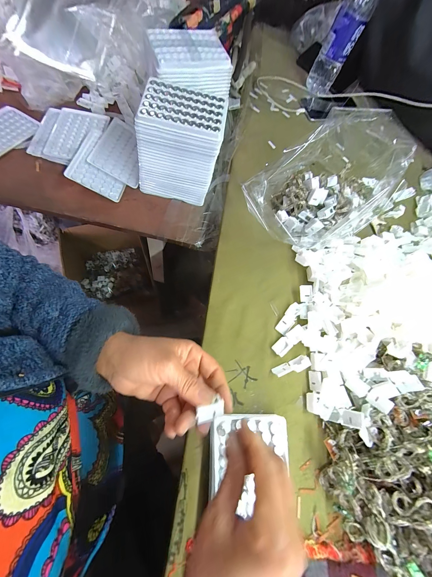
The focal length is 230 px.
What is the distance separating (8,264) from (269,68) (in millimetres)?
763

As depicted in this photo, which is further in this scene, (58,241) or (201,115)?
(58,241)

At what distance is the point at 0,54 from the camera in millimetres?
457

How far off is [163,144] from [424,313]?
46.2 centimetres

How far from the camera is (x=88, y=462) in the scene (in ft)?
1.039

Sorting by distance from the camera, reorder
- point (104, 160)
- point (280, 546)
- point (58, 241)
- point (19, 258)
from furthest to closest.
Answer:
1. point (58, 241)
2. point (104, 160)
3. point (19, 258)
4. point (280, 546)

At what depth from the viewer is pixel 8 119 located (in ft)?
1.444

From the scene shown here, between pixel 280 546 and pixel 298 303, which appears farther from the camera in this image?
pixel 298 303

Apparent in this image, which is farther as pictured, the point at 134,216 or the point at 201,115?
the point at 134,216

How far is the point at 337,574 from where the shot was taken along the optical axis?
260 millimetres

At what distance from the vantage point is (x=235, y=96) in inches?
20.69

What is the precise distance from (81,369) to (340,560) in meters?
0.363

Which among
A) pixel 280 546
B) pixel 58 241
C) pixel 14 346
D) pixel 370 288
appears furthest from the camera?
pixel 58 241

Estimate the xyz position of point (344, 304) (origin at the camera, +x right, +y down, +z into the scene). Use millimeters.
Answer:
(198, 25, 352)

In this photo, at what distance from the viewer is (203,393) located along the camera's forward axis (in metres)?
0.220

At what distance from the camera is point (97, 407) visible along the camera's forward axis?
364 millimetres

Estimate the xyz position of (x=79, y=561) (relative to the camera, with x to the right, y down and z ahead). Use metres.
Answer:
(-0.178, 0.357, 0.294)

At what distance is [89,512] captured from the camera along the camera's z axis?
0.986ft

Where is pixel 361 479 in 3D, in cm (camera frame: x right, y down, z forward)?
(17.6, 23.1, 28.0)

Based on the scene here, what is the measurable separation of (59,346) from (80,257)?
0.898m

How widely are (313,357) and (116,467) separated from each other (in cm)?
35.3

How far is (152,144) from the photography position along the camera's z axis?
35.1 centimetres

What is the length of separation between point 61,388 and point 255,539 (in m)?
0.235
